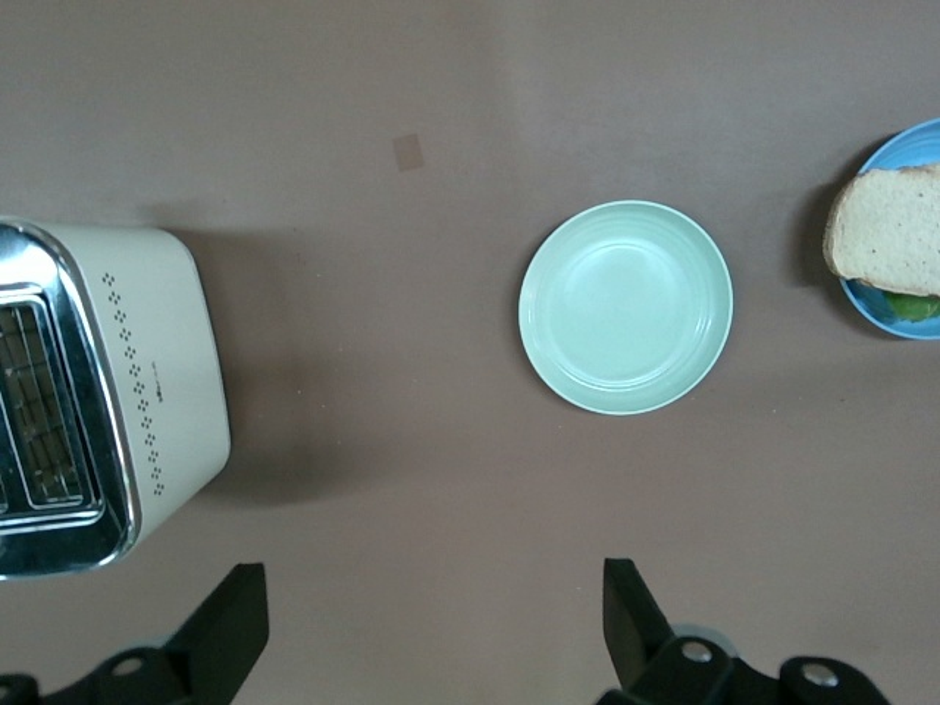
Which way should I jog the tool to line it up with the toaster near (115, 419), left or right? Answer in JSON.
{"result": "left"}
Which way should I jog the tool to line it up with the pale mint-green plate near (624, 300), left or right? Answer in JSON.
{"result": "right"}
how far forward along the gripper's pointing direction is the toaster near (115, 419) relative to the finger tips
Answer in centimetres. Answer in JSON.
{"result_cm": 22.2}
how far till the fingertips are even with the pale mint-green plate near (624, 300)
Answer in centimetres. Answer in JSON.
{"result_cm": 38.6}
